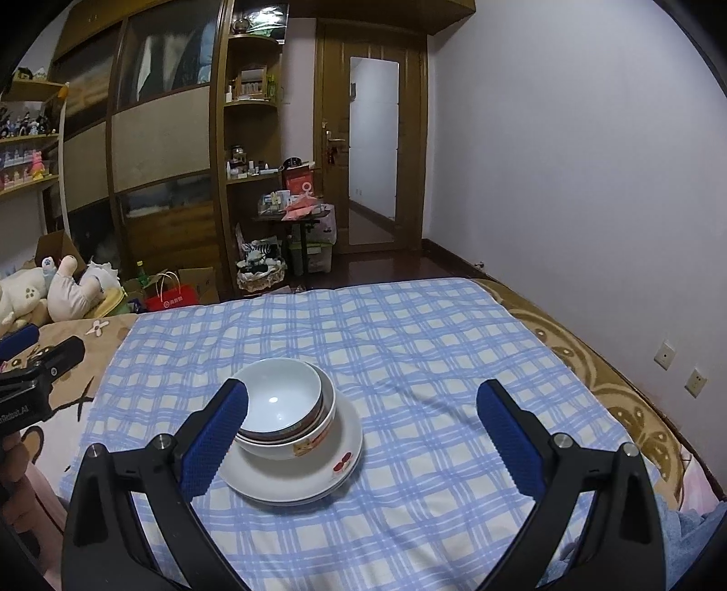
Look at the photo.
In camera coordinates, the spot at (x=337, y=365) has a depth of 17in.
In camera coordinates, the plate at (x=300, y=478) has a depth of 10in.
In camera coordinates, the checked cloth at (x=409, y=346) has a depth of 19in.
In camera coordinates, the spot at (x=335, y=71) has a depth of 62in.
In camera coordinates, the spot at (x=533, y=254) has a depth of 52in.
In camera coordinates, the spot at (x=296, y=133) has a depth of 68in.
